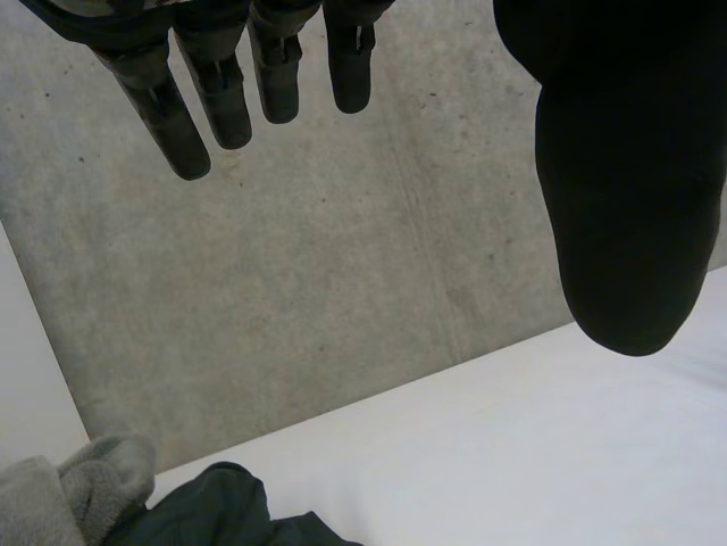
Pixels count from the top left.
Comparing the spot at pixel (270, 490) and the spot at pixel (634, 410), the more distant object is the spot at pixel (270, 490).
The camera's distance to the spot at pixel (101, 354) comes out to 25.4 in.
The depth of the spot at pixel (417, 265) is 28.0 in.
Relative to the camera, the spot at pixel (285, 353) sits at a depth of 27.1 in.
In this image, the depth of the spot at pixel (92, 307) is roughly 25.1 in.
